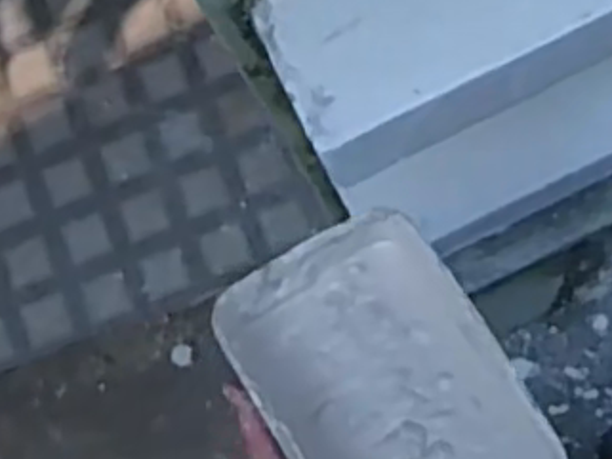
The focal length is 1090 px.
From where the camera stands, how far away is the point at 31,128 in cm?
182.2

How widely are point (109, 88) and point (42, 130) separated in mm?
130

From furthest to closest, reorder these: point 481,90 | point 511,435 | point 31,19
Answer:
point 31,19 → point 481,90 → point 511,435

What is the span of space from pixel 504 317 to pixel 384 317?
1.012 metres

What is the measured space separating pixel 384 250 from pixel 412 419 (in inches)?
3.54

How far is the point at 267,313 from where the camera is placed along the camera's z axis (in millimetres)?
565

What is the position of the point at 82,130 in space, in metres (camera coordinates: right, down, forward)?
(-0.353, -0.156, 1.789)

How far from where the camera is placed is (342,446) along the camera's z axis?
1.817 feet

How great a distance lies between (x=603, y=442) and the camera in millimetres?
1510

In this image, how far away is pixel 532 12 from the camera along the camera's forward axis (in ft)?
1.786

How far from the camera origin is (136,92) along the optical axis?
69.89 inches

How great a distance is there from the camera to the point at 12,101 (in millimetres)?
1837

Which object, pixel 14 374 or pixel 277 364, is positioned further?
pixel 14 374

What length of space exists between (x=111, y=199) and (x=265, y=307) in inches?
48.37

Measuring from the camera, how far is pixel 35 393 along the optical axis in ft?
5.549

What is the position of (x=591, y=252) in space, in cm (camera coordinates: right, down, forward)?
(41.5, 3.2, 155.5)

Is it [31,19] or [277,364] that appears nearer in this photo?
[277,364]

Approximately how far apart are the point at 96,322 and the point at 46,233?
0.163m

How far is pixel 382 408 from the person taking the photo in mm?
551

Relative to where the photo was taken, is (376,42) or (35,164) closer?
(376,42)

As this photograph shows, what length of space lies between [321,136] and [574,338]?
1083mm

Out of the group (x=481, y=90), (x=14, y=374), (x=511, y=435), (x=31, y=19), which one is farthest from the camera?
(x=31, y=19)

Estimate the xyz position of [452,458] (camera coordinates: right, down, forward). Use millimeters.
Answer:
(73, 114, 533)
